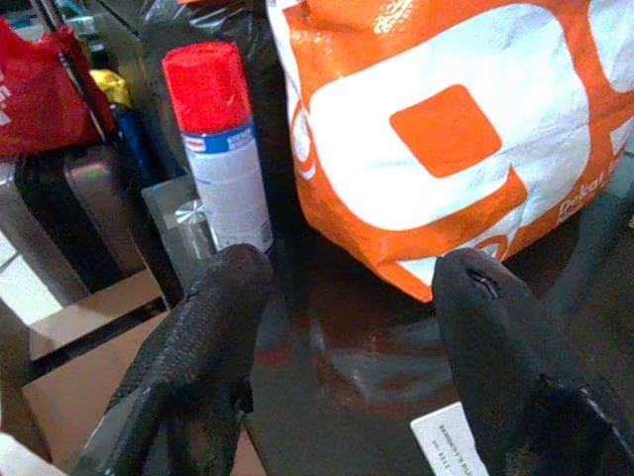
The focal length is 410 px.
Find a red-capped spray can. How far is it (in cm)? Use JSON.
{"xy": [205, 78], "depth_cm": 27.7}
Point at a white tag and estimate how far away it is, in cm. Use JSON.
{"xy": [443, 431], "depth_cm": 25.4}
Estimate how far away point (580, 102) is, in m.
0.253
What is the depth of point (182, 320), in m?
0.068
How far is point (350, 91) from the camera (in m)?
0.252
